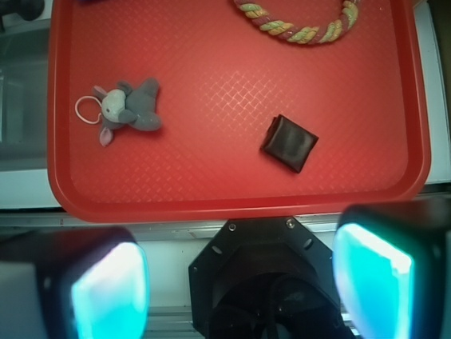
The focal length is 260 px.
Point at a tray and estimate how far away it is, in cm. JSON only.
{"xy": [239, 195], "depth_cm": 27.5}
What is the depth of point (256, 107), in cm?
28.1
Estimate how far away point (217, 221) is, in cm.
27.1
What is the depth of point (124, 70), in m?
0.280
